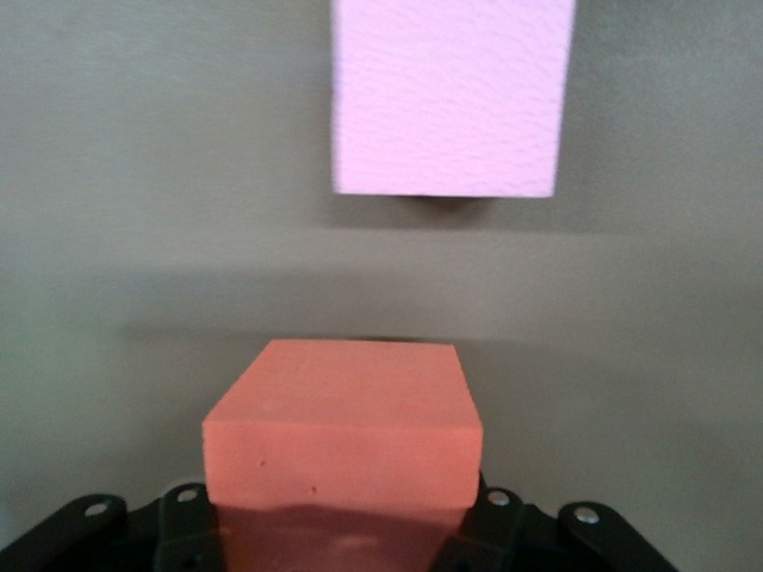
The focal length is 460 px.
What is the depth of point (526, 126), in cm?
12.0
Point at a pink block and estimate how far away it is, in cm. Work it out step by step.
Position in the image: (448, 86)
Edges: (334, 98), (563, 98)
Size in the image = 563 - 334 = 229 px
Actual size ≈ 5.9 cm
Depth = focal length · actual size / size in the image = 460 · 5.9 / 229 = 11.9 cm
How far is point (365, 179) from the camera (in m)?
0.13
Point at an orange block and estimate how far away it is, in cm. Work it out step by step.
Position in the image: (342, 446)
Edges: (204, 455), (479, 455)
Size in the image = 479 - 204 = 275 px
Actual size ≈ 6.4 cm
Depth = focal length · actual size / size in the image = 460 · 6.4 / 275 = 10.7 cm
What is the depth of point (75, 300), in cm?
21.7
